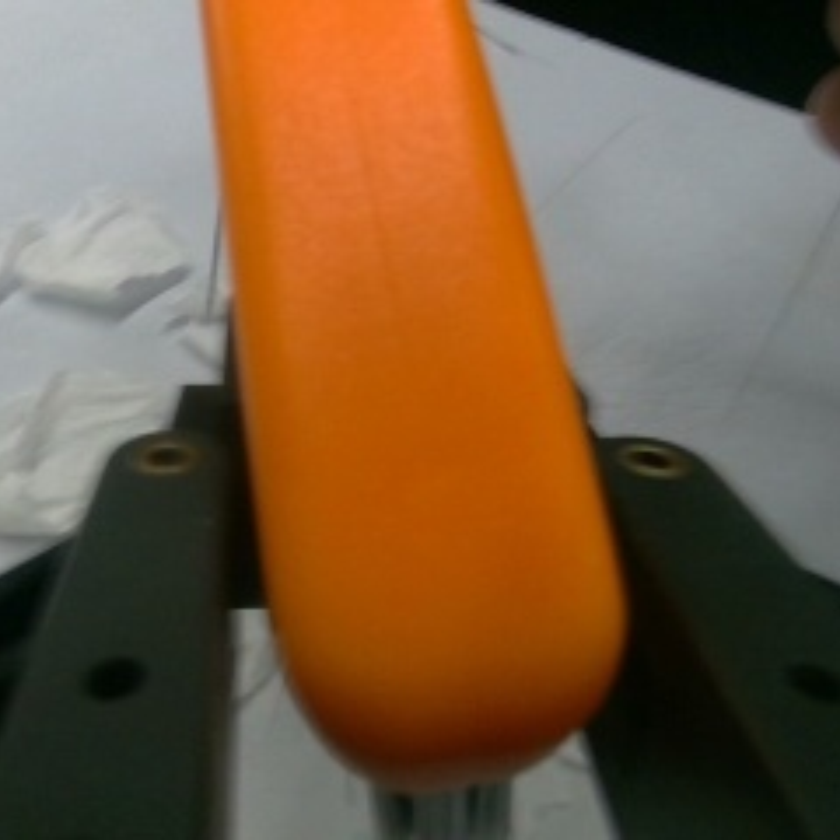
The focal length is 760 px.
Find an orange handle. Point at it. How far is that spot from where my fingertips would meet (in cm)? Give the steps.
Where the fingertips would meet: at (348, 387), depth ≈ 10.8 cm
Orange handle: at (446, 600), depth ≈ 6.6 cm
Forward = object depth - fingertip depth = 6.6 - 10.8 = -4.2 cm
Right of the fingertips ≈ 0.7 cm
Down from the fingertips ≈ 2.0 cm
Total distance = √(forward² + right² + down²) = √((-4.2)² + 0.7² + 2.0²) = 4.7 cm
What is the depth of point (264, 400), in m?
0.075
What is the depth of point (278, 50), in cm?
8.7
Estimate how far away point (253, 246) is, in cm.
8.0
